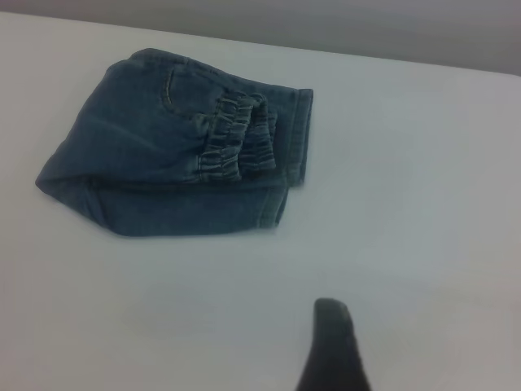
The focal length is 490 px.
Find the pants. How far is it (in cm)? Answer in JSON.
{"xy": [146, 163], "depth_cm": 54.8}
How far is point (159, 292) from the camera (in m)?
0.491
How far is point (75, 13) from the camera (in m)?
0.851
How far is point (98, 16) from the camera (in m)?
0.848
